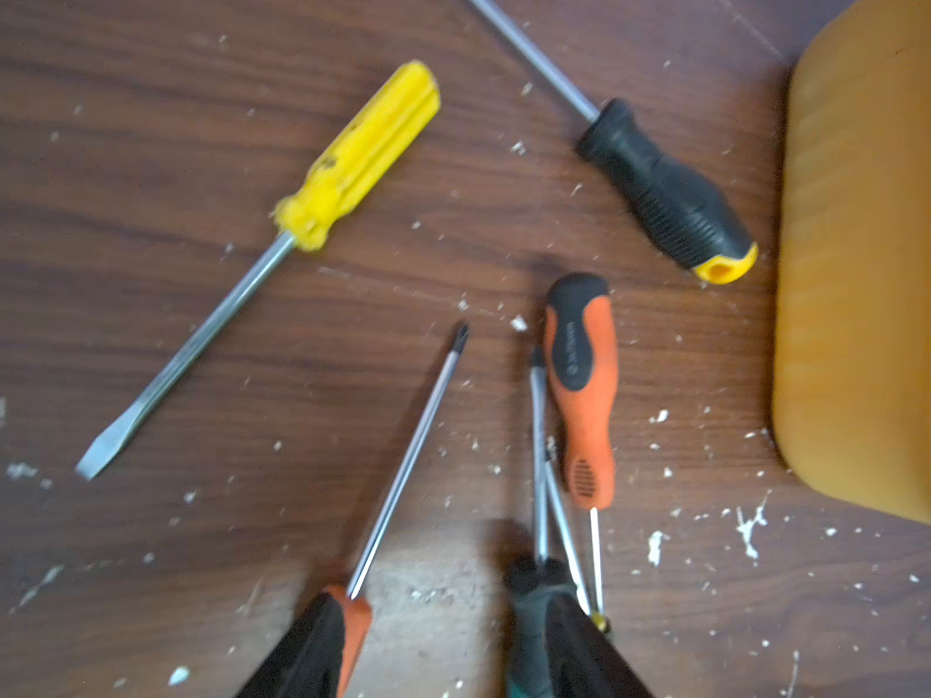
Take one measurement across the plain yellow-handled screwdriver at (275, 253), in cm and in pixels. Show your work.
Actual size ~ 16.2 cm
Opposite edges: (83, 476), (431, 72)
Size in pixels = sqrt((431 - 83)**2 + (476 - 72)**2) = 533 px
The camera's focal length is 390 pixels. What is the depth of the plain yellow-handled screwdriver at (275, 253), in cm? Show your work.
Distance from the camera = focal length * actual size / size in pixels = 390 * 16.2 / 533 = 11.9 cm
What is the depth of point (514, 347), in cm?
15.9
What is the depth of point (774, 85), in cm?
20.1
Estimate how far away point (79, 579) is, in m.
0.117
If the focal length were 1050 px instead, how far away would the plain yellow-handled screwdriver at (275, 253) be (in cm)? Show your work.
Distance from the camera = focal length * actual size / size in pixels = 1050 * 16.2 / 533 = 31.9 cm
